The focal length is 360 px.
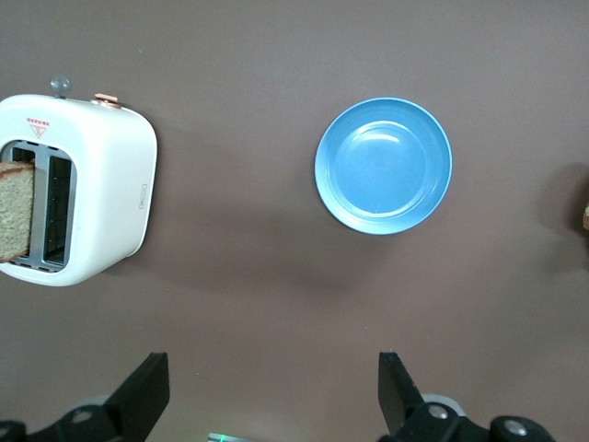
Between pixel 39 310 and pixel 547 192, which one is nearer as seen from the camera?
pixel 547 192

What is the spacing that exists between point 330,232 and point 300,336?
19.1 centimetres

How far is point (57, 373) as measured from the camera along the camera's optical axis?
649 millimetres

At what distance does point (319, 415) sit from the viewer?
2.125 ft

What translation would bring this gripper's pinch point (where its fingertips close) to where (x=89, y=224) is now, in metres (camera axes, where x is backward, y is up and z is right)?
(-0.252, 0.063, -0.234)

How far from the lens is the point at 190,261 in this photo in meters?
0.590

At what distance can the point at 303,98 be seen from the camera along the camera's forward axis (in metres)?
0.527

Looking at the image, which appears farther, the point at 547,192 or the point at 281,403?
the point at 281,403

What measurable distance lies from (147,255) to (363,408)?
465 mm

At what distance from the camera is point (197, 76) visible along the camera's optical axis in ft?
1.724

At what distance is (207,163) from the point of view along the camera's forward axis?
55.3 cm

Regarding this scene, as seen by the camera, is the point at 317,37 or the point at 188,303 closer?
the point at 317,37

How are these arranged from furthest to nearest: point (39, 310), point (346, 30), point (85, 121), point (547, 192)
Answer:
point (39, 310) → point (547, 192) → point (346, 30) → point (85, 121)

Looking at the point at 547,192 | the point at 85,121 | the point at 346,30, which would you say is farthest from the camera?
the point at 547,192

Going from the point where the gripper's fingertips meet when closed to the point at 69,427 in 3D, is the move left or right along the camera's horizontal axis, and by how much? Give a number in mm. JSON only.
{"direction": "left", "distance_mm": 53}

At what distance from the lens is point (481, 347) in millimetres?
606

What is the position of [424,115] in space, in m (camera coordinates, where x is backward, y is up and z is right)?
(-0.503, 0.155, 0.180)

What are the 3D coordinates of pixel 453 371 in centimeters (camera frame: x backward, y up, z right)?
(-61.8, -25.6, 27.1)

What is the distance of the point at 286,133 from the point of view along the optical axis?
0.540 metres

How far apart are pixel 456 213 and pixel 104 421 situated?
55.3cm

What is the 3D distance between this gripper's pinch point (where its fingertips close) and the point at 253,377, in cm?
52.0

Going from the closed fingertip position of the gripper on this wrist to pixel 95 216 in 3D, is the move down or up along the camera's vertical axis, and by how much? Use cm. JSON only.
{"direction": "up", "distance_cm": 7.2}

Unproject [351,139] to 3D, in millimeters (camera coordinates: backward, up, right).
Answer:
(-530, 127, 79)

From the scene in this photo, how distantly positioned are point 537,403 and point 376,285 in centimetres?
36.5

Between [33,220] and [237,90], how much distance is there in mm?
316

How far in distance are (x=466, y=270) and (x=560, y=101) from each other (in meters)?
0.282

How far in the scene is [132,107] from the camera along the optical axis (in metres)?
0.538
